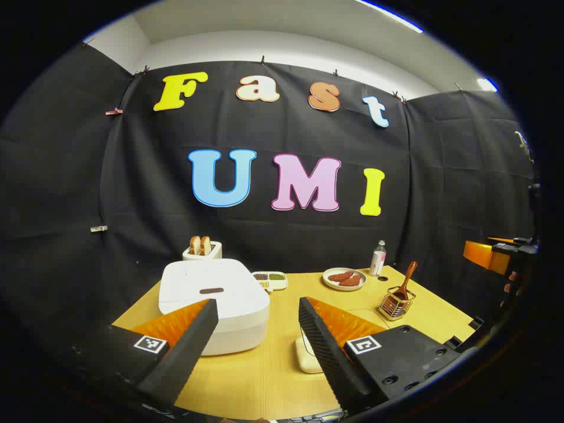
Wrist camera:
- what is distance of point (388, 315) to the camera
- The depth of point (388, 315) is 48.0 cm.
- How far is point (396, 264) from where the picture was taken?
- The estimated depth of point (396, 264) from the camera is 99.8 cm.
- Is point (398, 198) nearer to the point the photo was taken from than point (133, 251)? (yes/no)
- no
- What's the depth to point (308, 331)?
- The camera is separated from point (308, 331) by 11.4 cm.
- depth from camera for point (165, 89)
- Point (165, 89) has a depth from the camera of 69.2 cm.
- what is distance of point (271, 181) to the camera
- The camera depth at point (271, 181) is 89.2 cm.
